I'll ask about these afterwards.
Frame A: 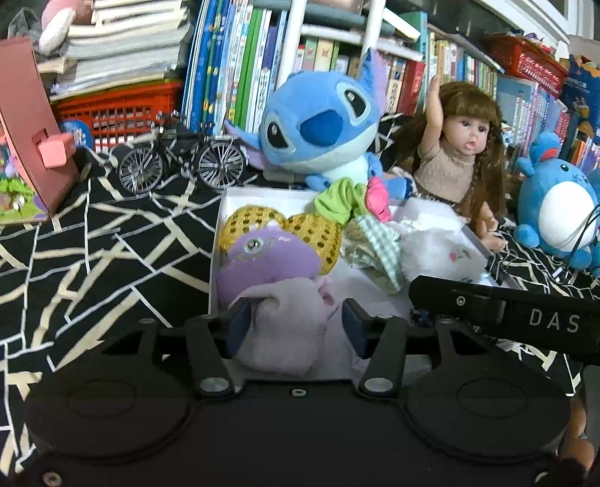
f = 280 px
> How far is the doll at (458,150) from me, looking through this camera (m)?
Around 0.341 m.
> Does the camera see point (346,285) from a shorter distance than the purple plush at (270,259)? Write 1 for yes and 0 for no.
0
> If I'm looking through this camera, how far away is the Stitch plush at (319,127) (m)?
Around 0.283 m.
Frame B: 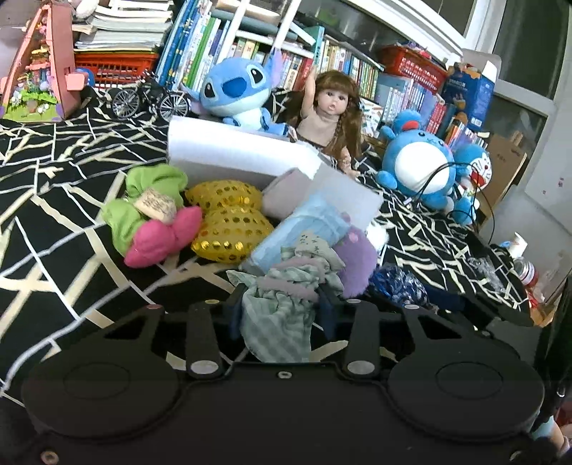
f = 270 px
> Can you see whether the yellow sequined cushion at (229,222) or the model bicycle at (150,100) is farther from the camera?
The model bicycle.
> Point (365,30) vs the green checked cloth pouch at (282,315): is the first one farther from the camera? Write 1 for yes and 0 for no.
1
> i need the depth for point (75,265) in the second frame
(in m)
Around 0.156 m.
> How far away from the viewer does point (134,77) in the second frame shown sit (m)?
Around 0.456 m.
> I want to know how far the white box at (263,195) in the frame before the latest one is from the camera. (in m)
Around 0.307 m.
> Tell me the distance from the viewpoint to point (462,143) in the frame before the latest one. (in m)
Around 0.326 m.
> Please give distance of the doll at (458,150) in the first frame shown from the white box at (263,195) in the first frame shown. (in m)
Around 0.281 m.
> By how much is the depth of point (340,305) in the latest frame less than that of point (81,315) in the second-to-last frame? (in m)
0.063 m.
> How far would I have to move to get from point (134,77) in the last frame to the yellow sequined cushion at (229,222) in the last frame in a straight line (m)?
Around 0.492 m.
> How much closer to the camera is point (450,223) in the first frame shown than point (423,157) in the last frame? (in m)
0.285 m.
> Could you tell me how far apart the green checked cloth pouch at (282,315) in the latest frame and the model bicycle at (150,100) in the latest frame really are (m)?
Around 0.554 m.
